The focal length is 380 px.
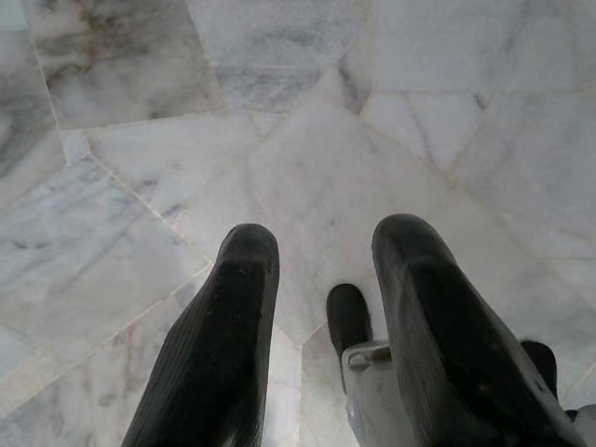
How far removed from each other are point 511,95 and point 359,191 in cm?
33.8

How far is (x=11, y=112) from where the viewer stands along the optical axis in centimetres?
72.0

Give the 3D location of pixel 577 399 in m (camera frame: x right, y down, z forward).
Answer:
(0.459, 0.288, 0.636)

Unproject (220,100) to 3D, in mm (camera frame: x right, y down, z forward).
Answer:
(-156, -236, 703)

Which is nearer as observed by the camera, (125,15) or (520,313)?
(520,313)

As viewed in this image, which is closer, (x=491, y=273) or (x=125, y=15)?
(x=491, y=273)

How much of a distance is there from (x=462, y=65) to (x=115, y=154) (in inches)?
26.34

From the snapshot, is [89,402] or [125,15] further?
[125,15]

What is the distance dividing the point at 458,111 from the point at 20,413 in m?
0.942

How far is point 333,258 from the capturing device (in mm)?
667

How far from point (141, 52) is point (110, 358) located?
57.0cm

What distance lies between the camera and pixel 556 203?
2.209 feet

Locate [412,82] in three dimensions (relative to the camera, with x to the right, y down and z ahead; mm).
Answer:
(201, -268, 700)

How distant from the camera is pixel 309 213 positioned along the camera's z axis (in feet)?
2.215

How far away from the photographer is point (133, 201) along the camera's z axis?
687 millimetres

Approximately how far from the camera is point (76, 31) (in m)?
0.738

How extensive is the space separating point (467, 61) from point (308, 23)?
307mm

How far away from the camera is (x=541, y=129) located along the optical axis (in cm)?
68.9

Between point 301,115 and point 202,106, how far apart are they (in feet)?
0.609

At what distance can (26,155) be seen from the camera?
2.321 feet

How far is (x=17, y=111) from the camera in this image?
72.0 cm
